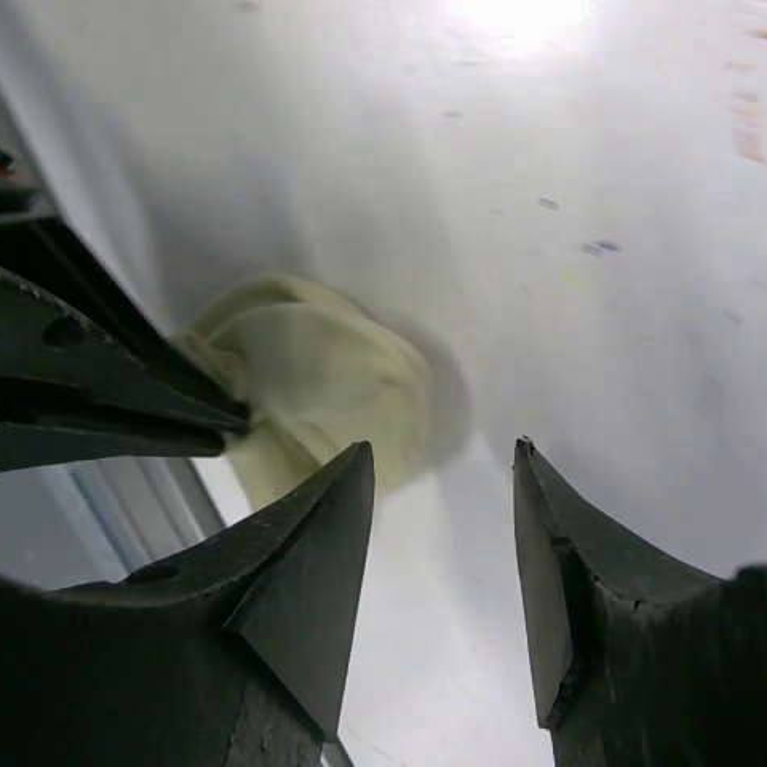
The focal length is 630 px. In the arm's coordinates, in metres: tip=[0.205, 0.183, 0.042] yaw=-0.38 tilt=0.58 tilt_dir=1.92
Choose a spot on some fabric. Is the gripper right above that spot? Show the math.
Fabric: at (328, 382)
Where the gripper would land: (493, 399)
Error right in the image ≈ -0.048 m
Error up in the image ≈ 0.000 m
Image right, in the arm's axes = (cos(yaw), sin(yaw)) = (cos(-0.38), sin(-0.38)) = (0.929, -0.371)
Image up, in the arm's axes = (-sin(yaw), cos(yaw)) = (0.371, 0.929)
Move = error right * image right + error up * image up = -0.048 * (0.929, -0.371) + 0.000 * (0.371, 0.929) = (-0.045, 0.018) m
Goal = tip + move = (0.205, 0.183) + (-0.045, 0.018) = (0.160, 0.201) m
Length of the move = sqrt((-0.045)^2 + 0.018^2) = 0.048 m
Lined up (within 0.02 m)? 0.048 >= 0.02, so no
